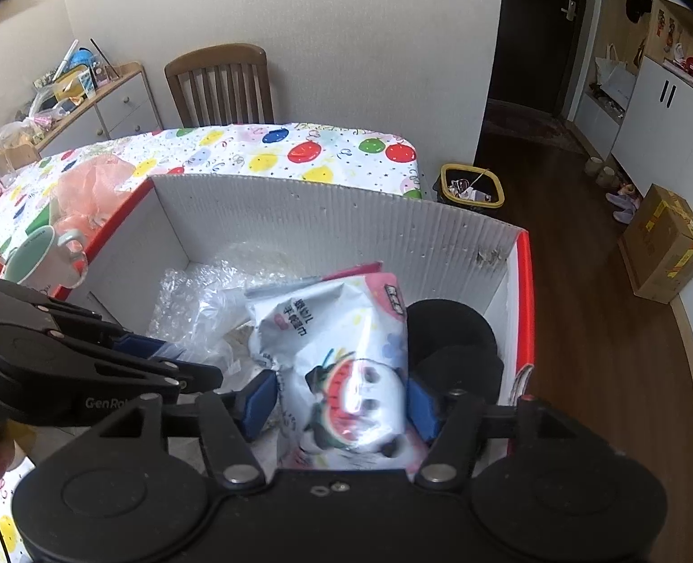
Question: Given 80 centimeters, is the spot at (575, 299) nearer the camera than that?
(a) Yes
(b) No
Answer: b

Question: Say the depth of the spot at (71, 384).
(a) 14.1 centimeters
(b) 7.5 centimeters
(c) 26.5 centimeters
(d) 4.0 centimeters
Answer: b

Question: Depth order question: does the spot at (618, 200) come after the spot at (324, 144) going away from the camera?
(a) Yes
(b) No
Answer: a

